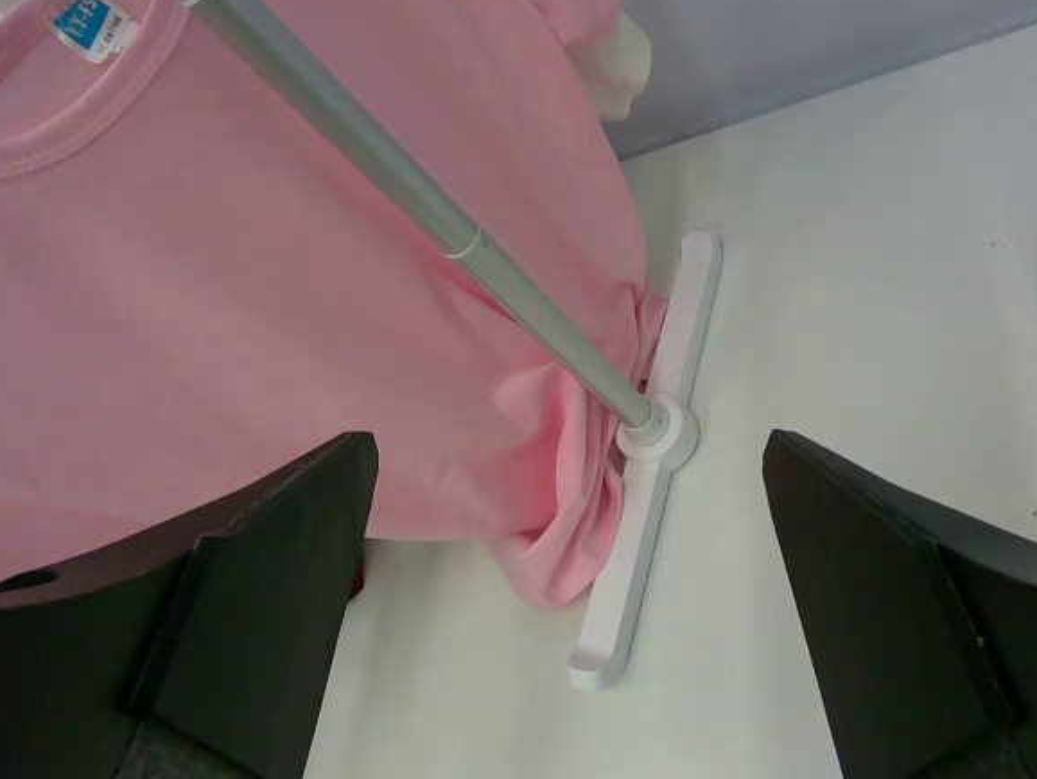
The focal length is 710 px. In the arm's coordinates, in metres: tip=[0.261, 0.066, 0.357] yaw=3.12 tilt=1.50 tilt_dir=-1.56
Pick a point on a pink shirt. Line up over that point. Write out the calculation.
Pink shirt: at (262, 275)
Spot straight below the gripper: (860, 702)
Gap right in the image ≈ -0.188 m
Gap up in the image ≈ 0.161 m
Image right, in the arm's axes = (cos(yaw), sin(yaw)) = (cos(3.12), sin(3.12)) = (-1.000, 0.022)
Image up, in the arm's axes = (-sin(yaw), cos(yaw)) = (-0.022, -1.000)
Move = gap right × image right + gap up × image up = -0.188 × (-1.000, 0.022) + 0.161 × (-0.022, -1.000) = (0.184, -0.165) m
New position = tip + move = (0.261, 0.066) + (0.184, -0.165) = (0.445, -0.099) m
Distance to move = √(0.184² + (-0.165)²) = 0.247 m
Lined up already (within 0.02 m)? 0.247 ≥ 0.02, so no
